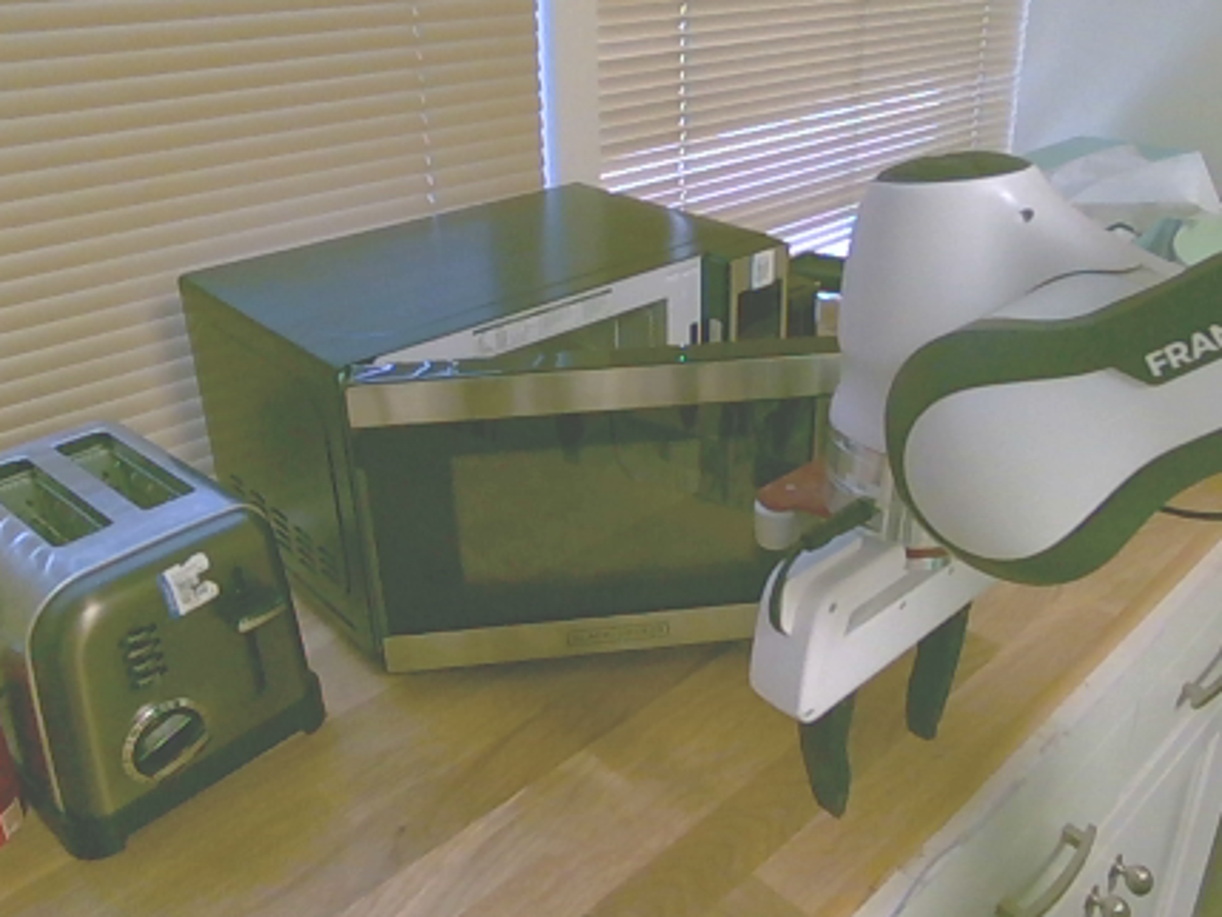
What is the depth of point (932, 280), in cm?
48.2
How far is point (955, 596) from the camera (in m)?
0.601
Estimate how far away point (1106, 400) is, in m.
0.366
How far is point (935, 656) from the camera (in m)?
0.640
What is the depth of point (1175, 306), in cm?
35.1
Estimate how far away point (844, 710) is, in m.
0.570
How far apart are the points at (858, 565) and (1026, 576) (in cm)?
12.5
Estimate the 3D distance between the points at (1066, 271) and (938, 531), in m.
0.132
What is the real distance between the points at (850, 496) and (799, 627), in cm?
6.9
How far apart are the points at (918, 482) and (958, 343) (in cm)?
5.3
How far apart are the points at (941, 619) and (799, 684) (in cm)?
11.6
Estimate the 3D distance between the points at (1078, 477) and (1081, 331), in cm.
4.8
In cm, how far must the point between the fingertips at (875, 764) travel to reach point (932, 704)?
4.8
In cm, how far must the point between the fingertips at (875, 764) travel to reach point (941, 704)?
5.1
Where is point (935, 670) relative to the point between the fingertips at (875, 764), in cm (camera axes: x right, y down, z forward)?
3.4, -5.3, 0.1
